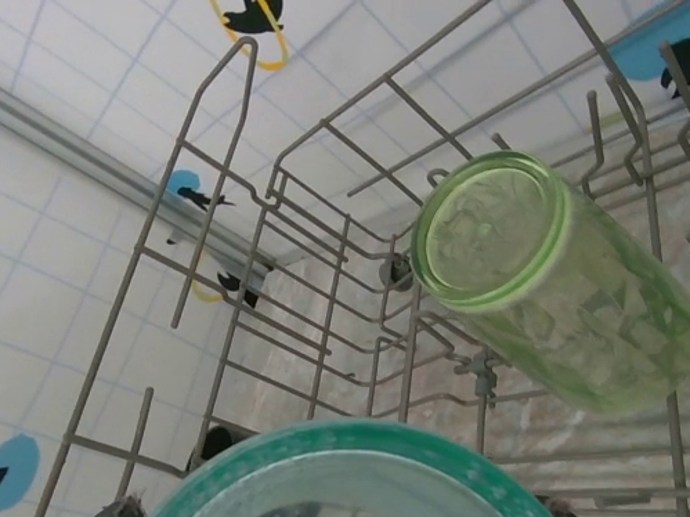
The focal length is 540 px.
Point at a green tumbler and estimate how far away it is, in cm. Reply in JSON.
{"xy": [545, 279], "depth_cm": 18.1}
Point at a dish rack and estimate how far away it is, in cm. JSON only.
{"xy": [409, 337], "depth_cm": 42.1}
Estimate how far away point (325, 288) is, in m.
0.627
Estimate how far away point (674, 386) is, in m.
0.254
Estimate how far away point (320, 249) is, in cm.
68.0
